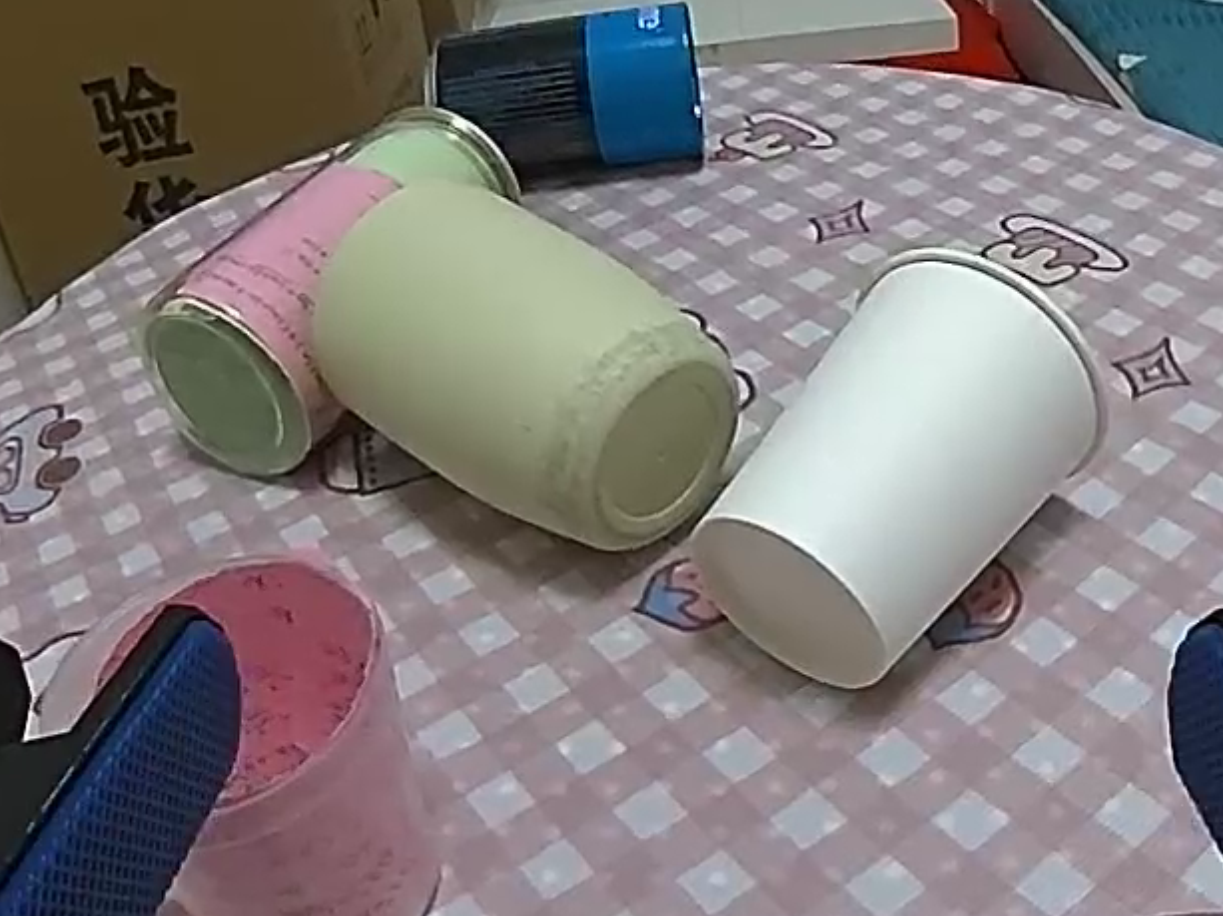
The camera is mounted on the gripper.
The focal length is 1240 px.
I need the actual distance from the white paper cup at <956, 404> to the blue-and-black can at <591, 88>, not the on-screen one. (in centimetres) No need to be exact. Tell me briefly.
Roughly 27 centimetres.
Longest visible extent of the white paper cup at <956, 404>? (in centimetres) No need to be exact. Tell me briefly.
10 centimetres, roughly.
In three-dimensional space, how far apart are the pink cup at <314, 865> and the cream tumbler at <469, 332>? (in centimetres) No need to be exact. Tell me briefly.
Around 14 centimetres.
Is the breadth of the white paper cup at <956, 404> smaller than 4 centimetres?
no
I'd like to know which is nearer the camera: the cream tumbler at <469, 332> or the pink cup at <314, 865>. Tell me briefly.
The closer one is the pink cup.
